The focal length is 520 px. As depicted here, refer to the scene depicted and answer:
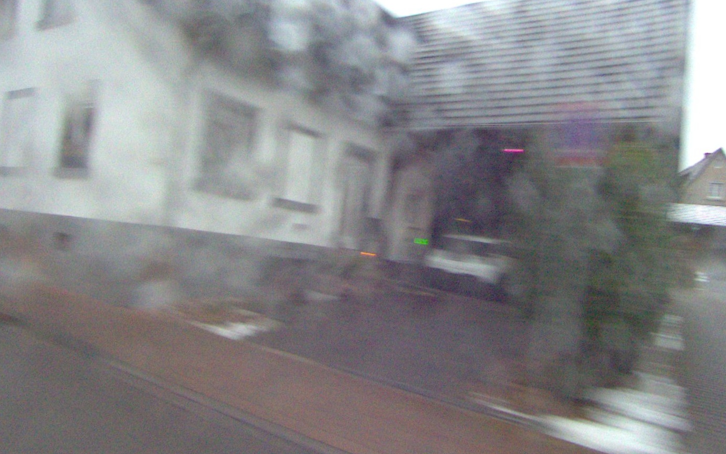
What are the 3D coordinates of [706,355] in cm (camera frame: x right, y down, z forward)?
(597, 213, 856)

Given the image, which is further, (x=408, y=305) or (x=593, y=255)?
(x=408, y=305)

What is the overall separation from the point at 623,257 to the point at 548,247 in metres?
0.70

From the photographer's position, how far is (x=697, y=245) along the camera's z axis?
22.1m

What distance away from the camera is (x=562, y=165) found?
189 inches

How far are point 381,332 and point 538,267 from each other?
134 inches

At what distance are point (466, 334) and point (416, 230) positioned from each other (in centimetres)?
660

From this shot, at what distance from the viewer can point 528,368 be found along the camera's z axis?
6642 millimetres

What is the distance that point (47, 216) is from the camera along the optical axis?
1011 cm

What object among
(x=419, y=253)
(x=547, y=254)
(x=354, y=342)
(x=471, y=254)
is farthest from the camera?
(x=419, y=253)

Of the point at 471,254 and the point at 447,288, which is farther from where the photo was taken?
the point at 447,288

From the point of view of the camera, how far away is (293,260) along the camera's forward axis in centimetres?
1108

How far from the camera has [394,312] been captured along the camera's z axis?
9.53m

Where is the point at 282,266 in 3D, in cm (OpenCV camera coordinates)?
(-164, 78, 1084)

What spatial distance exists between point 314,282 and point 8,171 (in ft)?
21.3

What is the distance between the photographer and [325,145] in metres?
11.5

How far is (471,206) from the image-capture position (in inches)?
680

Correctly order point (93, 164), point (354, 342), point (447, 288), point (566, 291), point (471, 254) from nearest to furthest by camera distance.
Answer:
point (566, 291), point (354, 342), point (93, 164), point (471, 254), point (447, 288)

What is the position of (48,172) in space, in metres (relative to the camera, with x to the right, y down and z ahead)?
(-5.88, -0.97, 10.28)

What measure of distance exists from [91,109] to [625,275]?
372 inches

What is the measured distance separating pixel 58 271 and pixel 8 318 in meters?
2.41

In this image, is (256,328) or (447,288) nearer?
(256,328)

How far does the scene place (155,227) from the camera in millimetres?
8425
